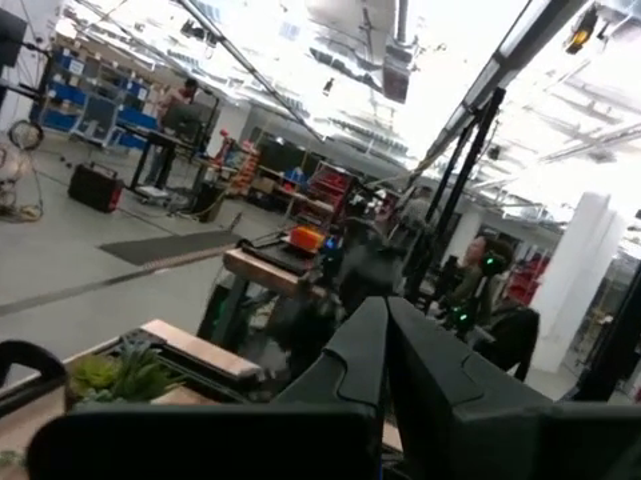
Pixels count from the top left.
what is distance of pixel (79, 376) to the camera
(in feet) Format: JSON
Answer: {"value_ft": 1.8}
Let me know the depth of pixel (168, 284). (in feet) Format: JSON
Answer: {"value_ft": 11.2}
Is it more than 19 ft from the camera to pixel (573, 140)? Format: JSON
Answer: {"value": false}
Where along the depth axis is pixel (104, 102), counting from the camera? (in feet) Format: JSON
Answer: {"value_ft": 17.0}
